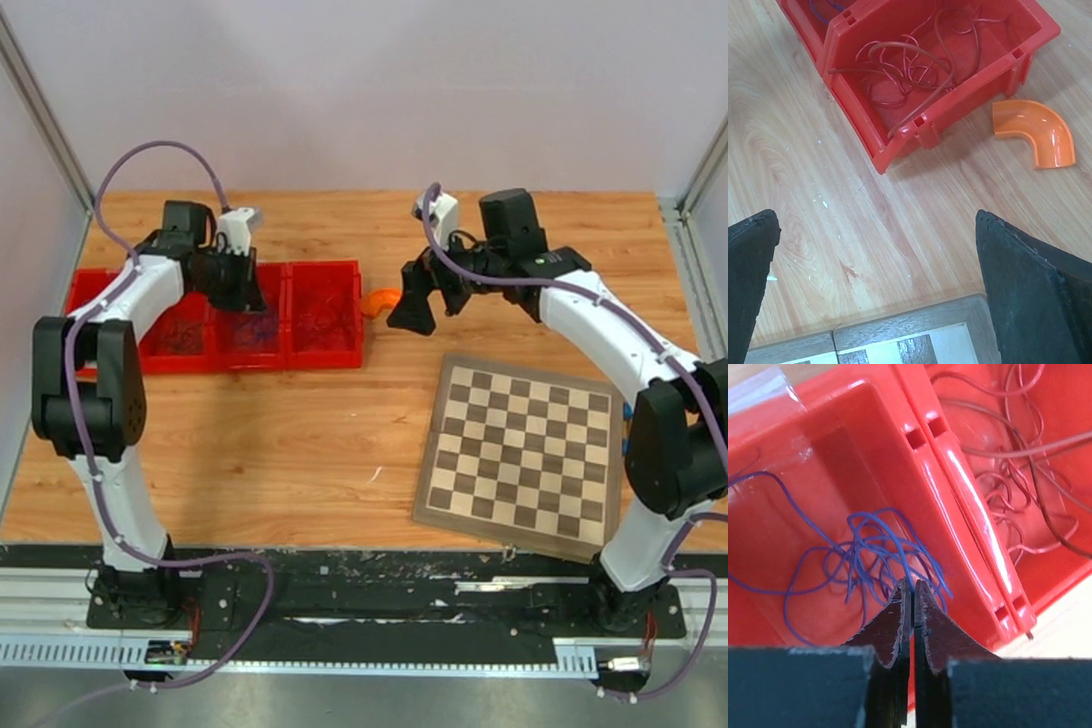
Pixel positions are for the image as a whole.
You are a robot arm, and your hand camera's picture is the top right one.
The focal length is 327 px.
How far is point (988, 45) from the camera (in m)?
0.324
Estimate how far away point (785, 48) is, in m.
0.395
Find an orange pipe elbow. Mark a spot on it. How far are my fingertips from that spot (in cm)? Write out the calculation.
Where the fingertips would meet: pixel (873, 219), depth ≈ 14.9 cm
Orange pipe elbow: pixel (1038, 133), depth ≈ 28.9 cm
Ahead = object depth − fingertip depth = 28.9 − 14.9 = 14.0 cm
Right of the fingertips ≈ 14.2 cm
Down from the fingertips ≈ -6.0 cm
Distance = √(ahead² + right² + down²) = √(14.0² + 14.2² + (-6.0)²) = 20.8 cm
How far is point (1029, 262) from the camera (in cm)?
8.9
